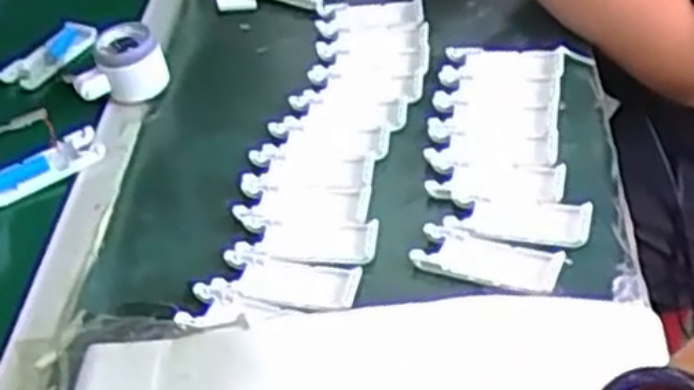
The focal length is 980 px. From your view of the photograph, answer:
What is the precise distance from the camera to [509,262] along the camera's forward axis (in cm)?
69.8

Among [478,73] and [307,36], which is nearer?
[478,73]

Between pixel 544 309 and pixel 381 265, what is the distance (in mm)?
122

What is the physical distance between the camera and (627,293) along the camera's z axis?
66.8 cm

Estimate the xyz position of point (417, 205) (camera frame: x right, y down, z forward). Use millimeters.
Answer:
(54, 8, 755)

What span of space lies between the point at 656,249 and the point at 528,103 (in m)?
0.254

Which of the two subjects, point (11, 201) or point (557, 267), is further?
point (11, 201)

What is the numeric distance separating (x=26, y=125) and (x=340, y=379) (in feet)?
1.178

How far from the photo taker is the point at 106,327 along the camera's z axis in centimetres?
69.1

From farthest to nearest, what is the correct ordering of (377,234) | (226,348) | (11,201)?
(11,201) > (377,234) > (226,348)

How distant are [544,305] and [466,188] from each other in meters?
0.133

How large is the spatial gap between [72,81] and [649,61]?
536 mm

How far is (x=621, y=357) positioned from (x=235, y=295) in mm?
271

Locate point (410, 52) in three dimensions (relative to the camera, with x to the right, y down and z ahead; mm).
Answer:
(59, -132, 909)

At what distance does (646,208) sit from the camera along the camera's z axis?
0.954 metres

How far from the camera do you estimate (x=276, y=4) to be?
0.996 meters

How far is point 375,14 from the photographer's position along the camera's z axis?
3.071 feet

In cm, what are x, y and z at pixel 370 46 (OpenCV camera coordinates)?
(2.2, -14.0, 91.9)

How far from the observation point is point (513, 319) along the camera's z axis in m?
0.652

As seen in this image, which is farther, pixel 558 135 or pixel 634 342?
pixel 558 135

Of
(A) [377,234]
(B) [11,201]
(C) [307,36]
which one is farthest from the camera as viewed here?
(C) [307,36]

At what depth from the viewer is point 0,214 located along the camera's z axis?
812mm

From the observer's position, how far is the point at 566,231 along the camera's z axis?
71.8cm
